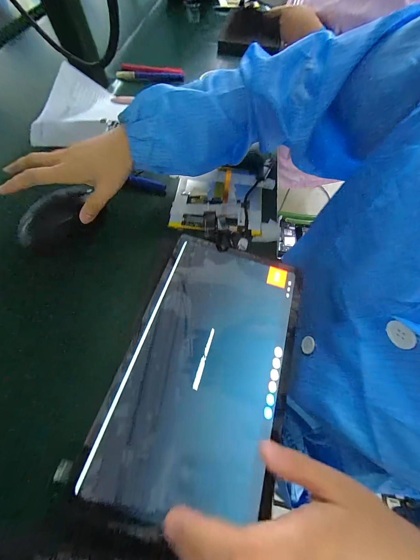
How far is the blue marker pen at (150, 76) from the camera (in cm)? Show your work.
Opposite edges: (115, 76), (183, 78)
Real size across the line of sight ≈ 14.8 cm
Apparent size = sqrt((183 - 115)^2 + (78 - 76)^2) = 68 px
Focal length ≈ 230 px
Depth = focal length * real size / apparent size = 230 * 14.8 / 68 = 50.1 cm
